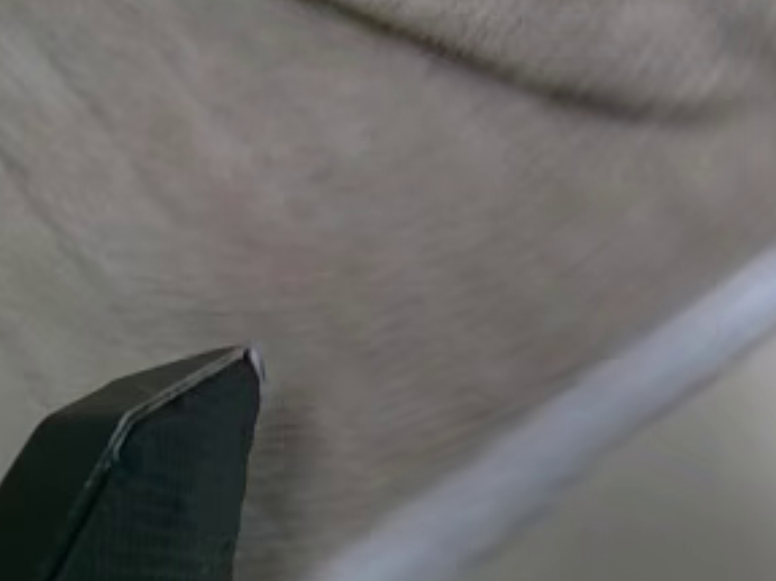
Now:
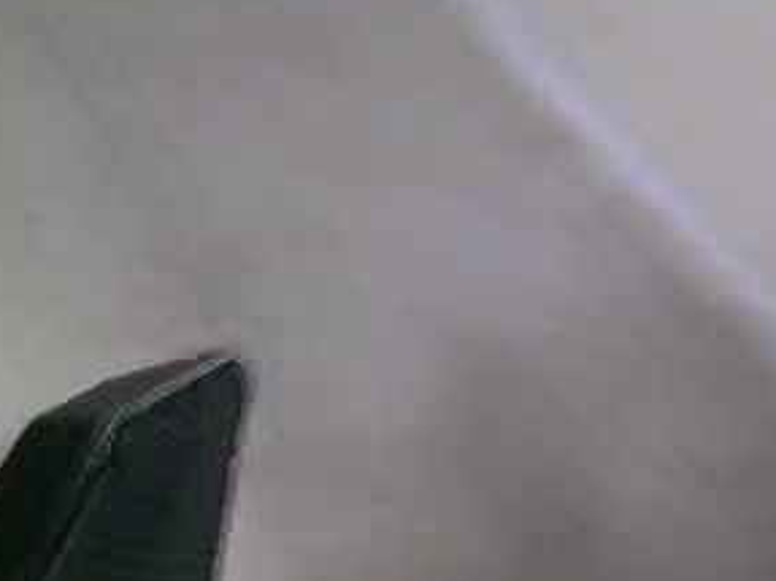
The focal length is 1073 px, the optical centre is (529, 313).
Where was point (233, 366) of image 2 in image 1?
on the gripper
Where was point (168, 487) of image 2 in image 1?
on the gripper
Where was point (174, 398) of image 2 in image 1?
on the gripper
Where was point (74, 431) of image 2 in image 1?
on the gripper
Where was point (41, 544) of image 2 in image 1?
on the gripper
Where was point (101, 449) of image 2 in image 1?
on the gripper
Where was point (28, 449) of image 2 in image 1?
on the gripper
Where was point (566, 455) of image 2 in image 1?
out of view
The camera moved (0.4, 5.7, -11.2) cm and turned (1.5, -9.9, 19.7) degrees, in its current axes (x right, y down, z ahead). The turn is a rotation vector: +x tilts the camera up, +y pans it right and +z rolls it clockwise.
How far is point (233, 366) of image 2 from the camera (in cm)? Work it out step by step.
Same point in image 1: it moves with the camera, so can't triangulate
Estimated depth ≈ 10.1 cm
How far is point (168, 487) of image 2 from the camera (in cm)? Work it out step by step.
Same point in image 1: it moves with the camera, so can't triangulate
Estimated depth ≈ 8.2 cm
